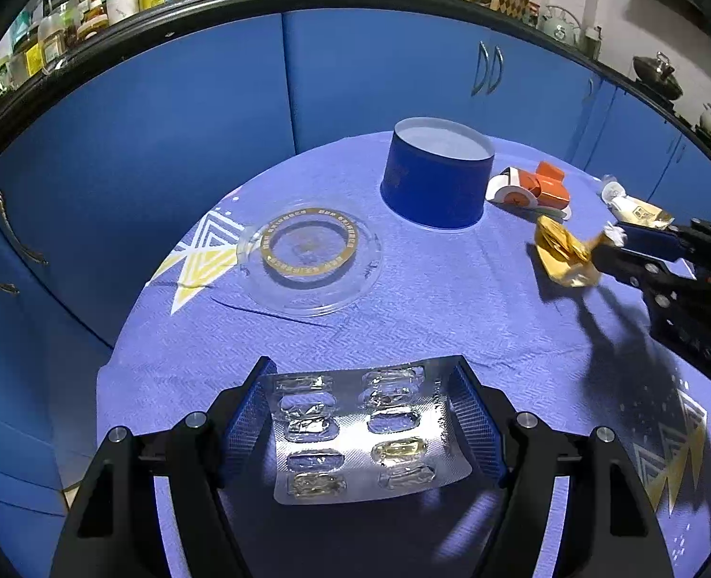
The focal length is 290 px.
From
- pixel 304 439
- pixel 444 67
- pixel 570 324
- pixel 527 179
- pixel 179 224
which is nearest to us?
pixel 304 439

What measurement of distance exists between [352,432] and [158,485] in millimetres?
97

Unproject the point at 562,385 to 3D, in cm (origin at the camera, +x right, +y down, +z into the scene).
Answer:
(11.0, 5.2, 12.2)

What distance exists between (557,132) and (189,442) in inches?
47.47

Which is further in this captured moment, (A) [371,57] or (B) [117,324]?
(B) [117,324]

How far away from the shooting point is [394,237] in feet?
0.596

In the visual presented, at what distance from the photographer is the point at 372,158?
0.242 meters

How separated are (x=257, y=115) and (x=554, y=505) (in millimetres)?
413

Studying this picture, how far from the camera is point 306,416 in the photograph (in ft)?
0.355

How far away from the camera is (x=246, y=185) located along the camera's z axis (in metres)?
0.217

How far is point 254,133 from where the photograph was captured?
0.296 meters

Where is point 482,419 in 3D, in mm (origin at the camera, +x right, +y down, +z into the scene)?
(39, 40, 77)

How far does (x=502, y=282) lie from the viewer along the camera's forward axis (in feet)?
0.532

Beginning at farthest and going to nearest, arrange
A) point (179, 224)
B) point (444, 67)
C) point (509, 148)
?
point (444, 67) → point (179, 224) → point (509, 148)

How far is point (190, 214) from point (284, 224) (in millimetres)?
214

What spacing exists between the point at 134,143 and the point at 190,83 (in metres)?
0.085

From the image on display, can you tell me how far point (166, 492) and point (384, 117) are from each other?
47.0 cm

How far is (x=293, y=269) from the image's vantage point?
0.534 feet

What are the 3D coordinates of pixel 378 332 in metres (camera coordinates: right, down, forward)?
(0.011, 0.021, 0.142)

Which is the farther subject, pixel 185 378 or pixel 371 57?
pixel 371 57

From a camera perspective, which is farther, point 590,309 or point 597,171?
point 597,171

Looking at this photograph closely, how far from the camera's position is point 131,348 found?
0.130 m

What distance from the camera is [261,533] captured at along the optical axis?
84mm
